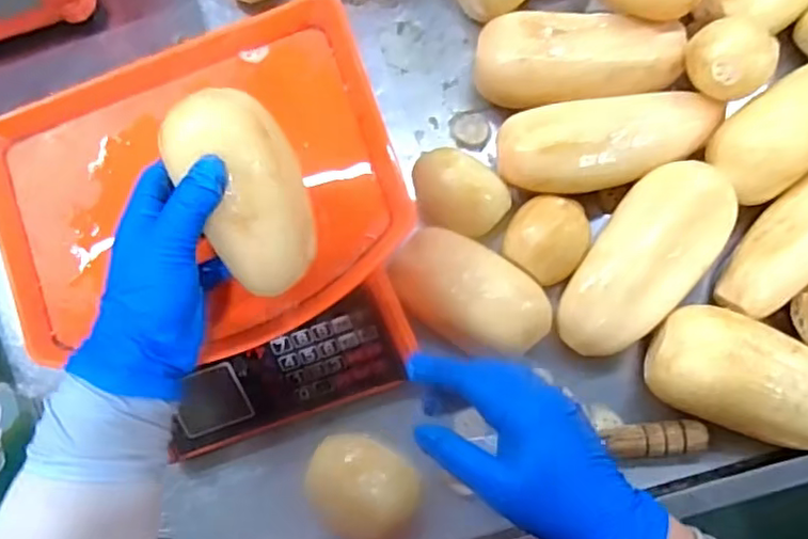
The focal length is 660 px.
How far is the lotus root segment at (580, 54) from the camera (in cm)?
53.4
